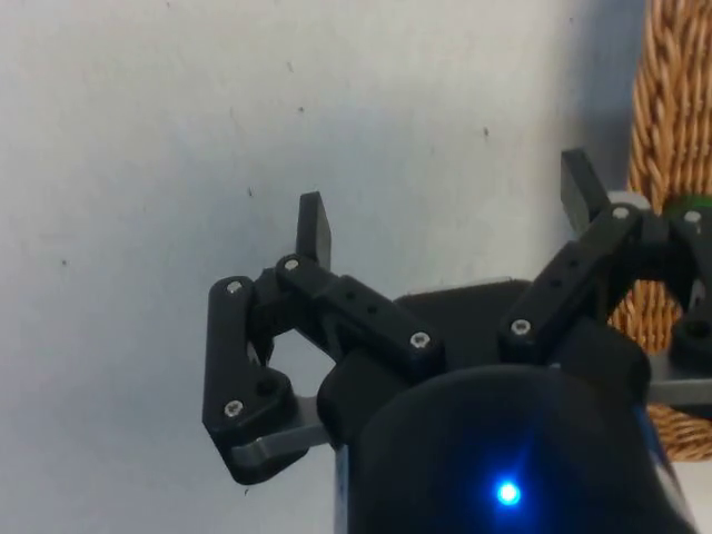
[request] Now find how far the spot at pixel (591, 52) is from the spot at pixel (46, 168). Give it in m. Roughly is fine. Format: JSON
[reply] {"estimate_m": 0.28}
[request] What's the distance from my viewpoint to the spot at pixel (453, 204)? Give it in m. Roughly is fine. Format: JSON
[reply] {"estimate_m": 0.37}
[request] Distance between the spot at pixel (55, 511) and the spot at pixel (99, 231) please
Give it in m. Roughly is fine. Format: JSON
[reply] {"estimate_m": 0.26}
